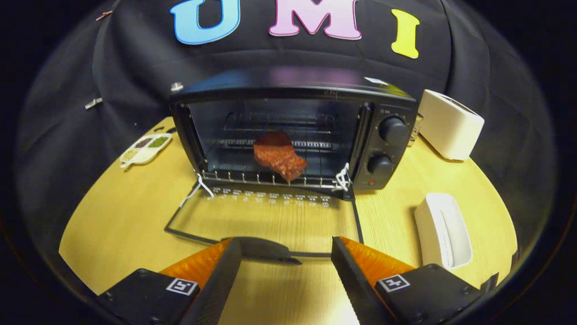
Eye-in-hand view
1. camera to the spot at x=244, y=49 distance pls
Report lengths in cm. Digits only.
57.0
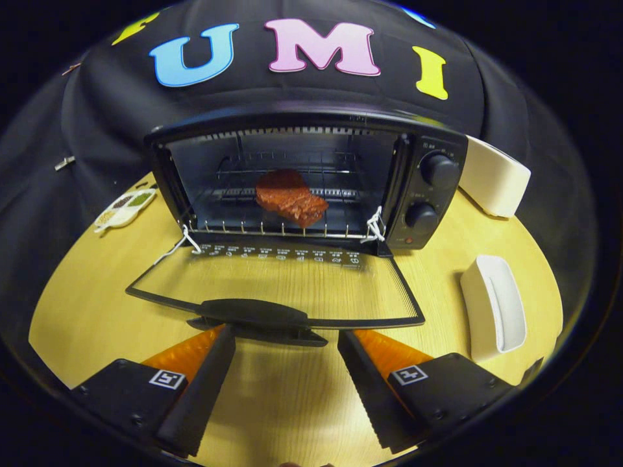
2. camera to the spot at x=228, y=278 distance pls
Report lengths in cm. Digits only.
23.2
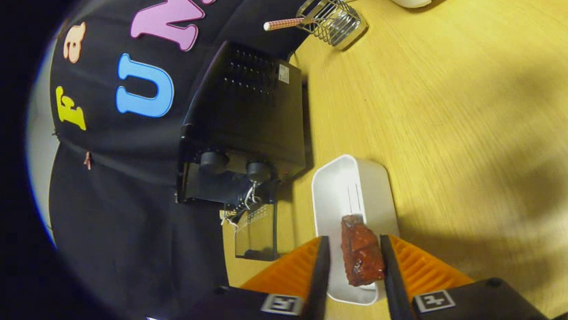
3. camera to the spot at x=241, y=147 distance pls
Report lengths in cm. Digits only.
28.4
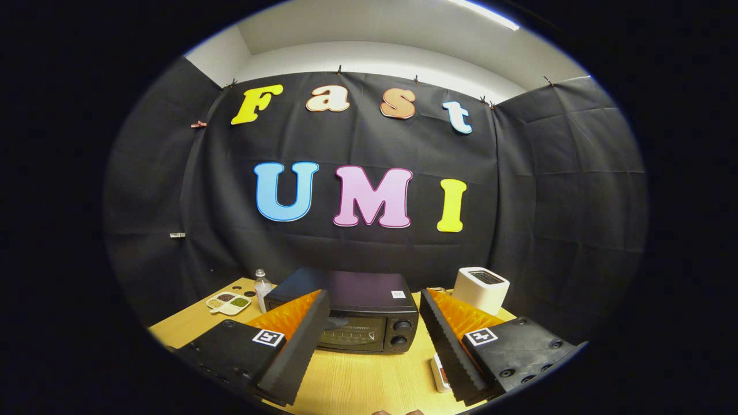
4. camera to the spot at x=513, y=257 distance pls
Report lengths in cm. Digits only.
88.6
